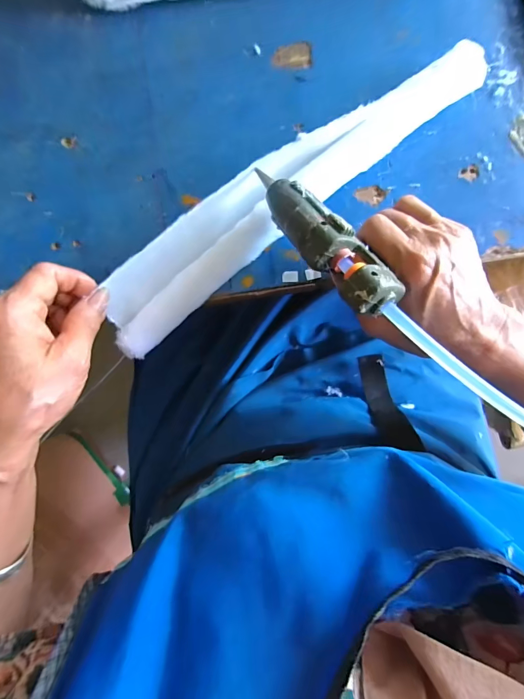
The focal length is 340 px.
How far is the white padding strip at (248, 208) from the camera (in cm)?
25.6
